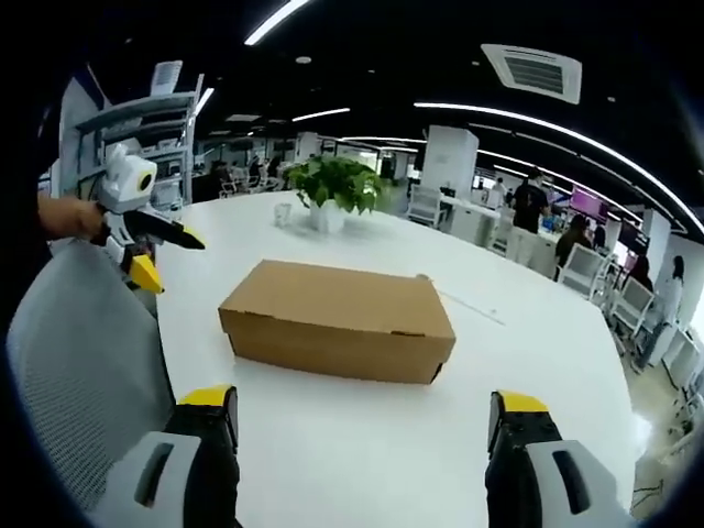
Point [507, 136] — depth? about 4.002 m
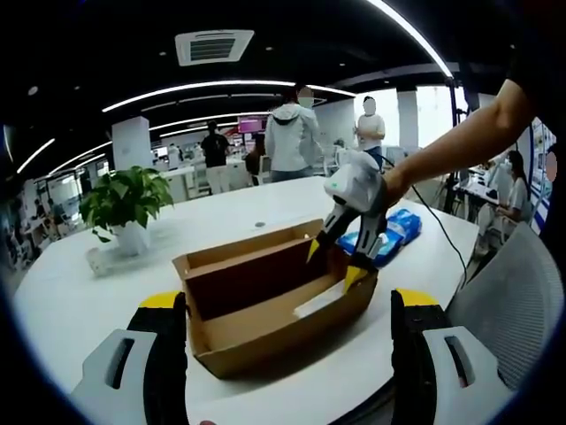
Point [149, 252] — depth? about 0.497 m
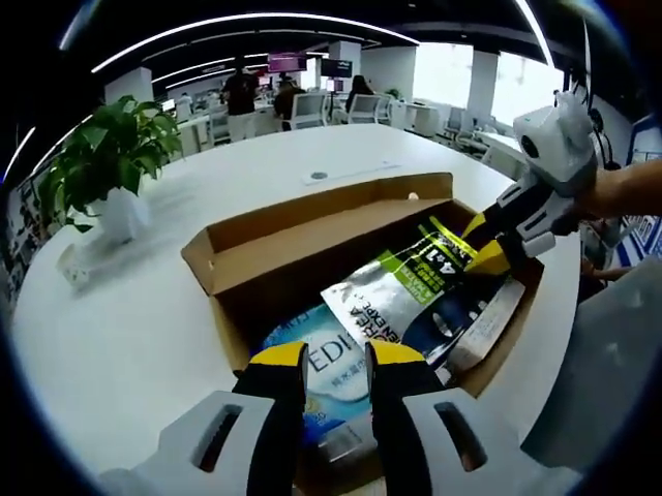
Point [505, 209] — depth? about 0.176 m
